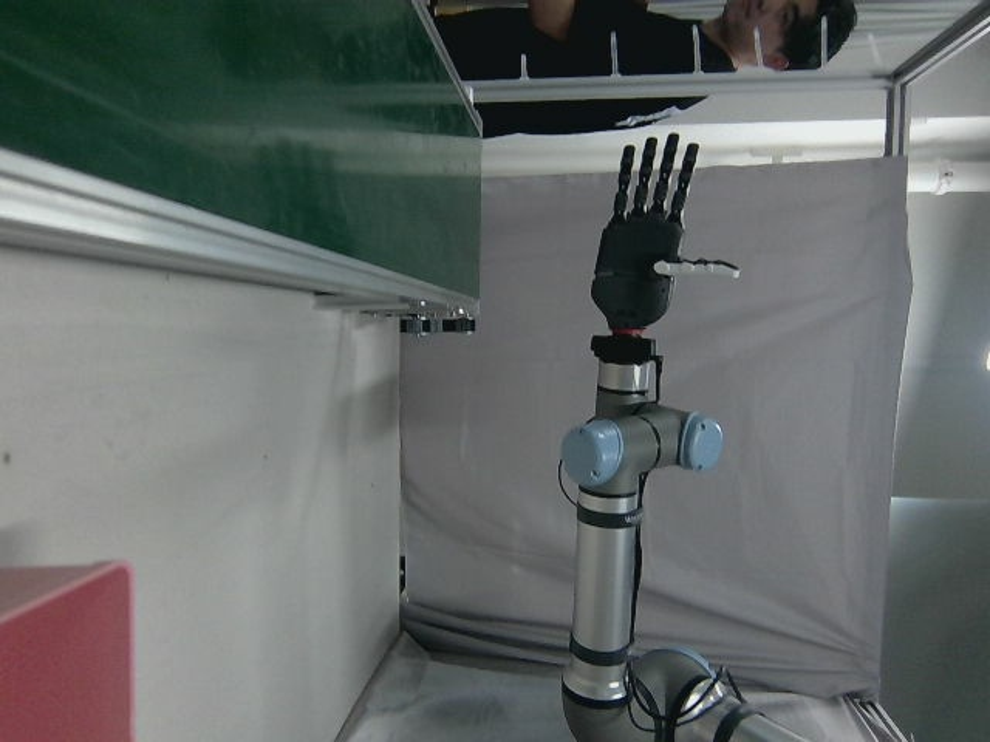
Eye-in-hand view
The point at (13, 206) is 20 cm above the tabletop.
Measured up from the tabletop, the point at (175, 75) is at 20 cm.
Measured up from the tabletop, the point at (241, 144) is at 20 cm.
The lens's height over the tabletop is 36 cm.
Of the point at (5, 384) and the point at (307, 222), the point at (5, 384) is lower.
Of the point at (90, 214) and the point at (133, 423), the point at (133, 423) is lower.
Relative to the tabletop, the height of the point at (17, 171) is 20 cm.
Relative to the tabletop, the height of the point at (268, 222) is 20 cm.
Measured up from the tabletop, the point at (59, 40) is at 20 cm.
